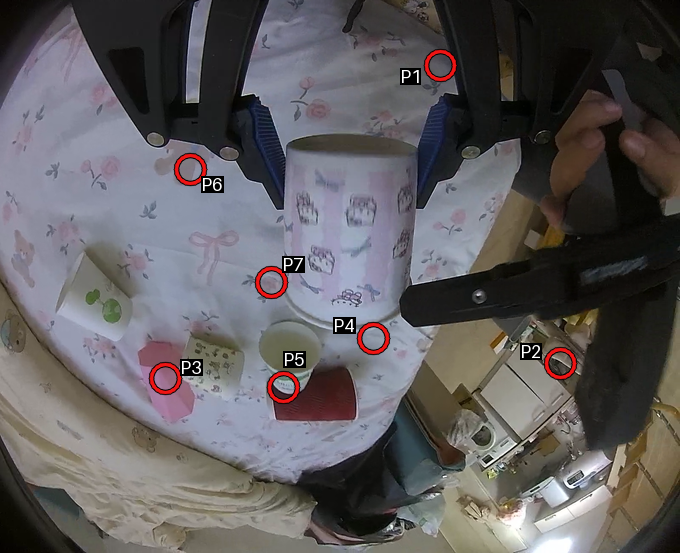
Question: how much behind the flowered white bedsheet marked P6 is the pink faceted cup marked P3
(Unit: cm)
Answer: 4.9 centimeters.

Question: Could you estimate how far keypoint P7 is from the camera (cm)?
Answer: 27.4 centimeters.

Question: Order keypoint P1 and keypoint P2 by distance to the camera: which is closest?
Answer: Keypoint P1.

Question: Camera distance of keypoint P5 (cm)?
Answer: 29.9 centimeters.

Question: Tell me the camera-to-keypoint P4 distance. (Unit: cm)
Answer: 38.2 centimeters.

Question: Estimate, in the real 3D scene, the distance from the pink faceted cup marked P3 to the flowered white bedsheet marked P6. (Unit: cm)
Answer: 23.4 centimeters.

